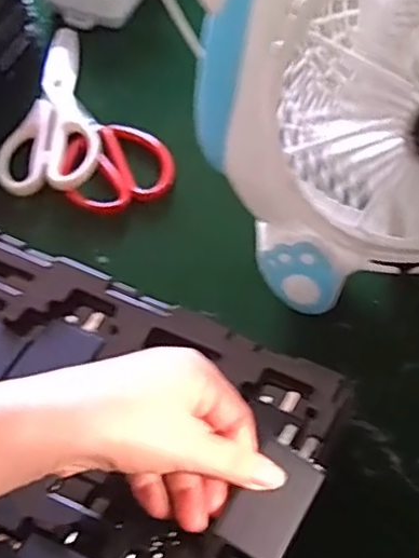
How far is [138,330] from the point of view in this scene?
1.284ft

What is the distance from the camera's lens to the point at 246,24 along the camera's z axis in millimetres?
340

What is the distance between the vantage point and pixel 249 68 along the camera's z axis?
13.83 inches

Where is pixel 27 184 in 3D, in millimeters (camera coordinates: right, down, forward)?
(-132, -64, 530)

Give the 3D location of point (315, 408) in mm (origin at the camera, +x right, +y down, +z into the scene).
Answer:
(59, 71, 346)

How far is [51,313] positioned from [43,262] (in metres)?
0.037

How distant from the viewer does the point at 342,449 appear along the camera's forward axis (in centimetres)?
39.0

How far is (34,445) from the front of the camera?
246mm

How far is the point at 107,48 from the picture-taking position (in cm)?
64.2

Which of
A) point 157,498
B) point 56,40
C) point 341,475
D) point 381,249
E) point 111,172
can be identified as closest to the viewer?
point 157,498

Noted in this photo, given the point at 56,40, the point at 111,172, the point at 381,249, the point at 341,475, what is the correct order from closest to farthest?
1. the point at 341,475
2. the point at 381,249
3. the point at 111,172
4. the point at 56,40

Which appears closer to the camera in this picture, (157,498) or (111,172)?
(157,498)

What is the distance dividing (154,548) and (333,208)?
0.729ft

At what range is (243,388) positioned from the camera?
35.8 centimetres

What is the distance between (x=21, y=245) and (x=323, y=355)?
208 mm

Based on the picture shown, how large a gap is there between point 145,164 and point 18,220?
0.105m

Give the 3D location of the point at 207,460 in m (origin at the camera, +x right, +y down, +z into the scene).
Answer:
(-0.001, 0.083, 0.287)

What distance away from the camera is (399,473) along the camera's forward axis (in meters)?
0.376

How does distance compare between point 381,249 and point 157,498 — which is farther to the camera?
point 381,249

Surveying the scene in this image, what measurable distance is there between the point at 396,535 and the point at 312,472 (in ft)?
0.264

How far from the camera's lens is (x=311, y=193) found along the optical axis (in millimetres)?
390

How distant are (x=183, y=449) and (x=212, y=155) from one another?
7.42 inches
